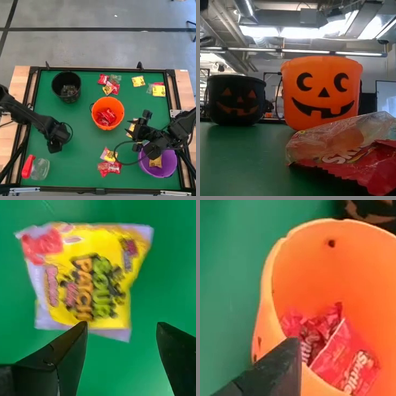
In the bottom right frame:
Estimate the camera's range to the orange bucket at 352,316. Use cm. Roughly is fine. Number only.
38

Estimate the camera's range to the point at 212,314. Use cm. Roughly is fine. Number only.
37

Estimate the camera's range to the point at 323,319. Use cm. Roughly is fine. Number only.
38

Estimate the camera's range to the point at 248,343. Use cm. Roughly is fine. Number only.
36

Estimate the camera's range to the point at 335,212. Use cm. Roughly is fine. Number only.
52

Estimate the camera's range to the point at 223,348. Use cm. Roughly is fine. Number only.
35

